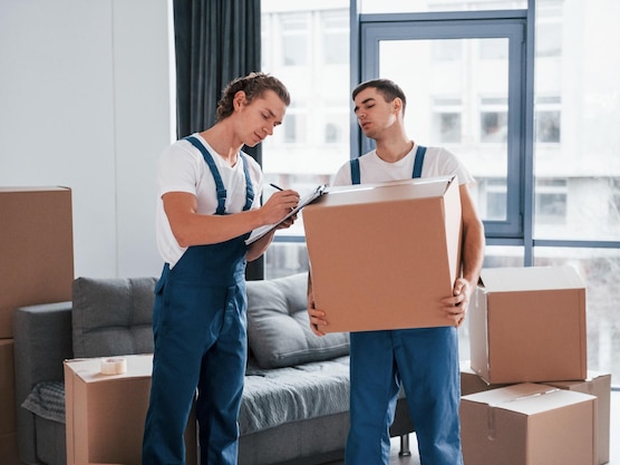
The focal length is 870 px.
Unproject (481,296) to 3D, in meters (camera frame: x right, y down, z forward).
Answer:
(0.67, 0.25, 3.44)

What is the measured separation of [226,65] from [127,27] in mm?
569

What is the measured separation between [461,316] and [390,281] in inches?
8.0

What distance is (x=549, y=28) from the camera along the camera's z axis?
4.81 metres

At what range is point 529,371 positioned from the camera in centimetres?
342

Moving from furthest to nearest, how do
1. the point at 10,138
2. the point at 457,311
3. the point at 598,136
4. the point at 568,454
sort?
the point at 598,136 → the point at 10,138 → the point at 568,454 → the point at 457,311

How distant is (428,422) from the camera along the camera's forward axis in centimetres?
239

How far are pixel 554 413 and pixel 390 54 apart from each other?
2.53m

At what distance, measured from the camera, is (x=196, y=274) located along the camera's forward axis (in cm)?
240

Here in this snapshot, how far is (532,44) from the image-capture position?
4.78 meters

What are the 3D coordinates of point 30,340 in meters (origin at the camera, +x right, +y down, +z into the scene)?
(-1.07, 0.42, 3.35)

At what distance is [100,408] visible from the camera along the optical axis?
251 centimetres

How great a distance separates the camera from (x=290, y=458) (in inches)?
134

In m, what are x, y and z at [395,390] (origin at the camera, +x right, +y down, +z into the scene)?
(0.24, 0.45, 2.46)

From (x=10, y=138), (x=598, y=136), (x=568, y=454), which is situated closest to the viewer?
(x=568, y=454)

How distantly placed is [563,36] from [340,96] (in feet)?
4.19

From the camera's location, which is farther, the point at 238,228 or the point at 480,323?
the point at 480,323

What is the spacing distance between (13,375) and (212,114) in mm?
1975

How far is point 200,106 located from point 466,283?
9.46ft

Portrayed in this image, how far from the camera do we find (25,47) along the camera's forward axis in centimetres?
403

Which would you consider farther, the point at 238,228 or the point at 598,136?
the point at 598,136

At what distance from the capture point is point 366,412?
2.42m

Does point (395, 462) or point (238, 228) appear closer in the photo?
point (238, 228)
